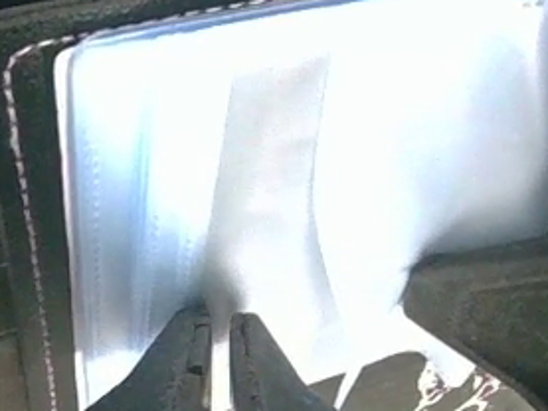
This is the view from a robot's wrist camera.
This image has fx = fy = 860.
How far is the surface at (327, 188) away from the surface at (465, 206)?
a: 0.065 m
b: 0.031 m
b
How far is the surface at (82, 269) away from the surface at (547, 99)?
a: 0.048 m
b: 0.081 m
b
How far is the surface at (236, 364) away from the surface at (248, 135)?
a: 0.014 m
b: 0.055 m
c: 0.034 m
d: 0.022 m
c
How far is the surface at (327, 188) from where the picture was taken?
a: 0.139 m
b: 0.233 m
a
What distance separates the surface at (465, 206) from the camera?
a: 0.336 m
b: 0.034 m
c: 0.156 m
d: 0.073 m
c
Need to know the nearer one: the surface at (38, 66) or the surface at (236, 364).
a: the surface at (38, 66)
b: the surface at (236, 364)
a
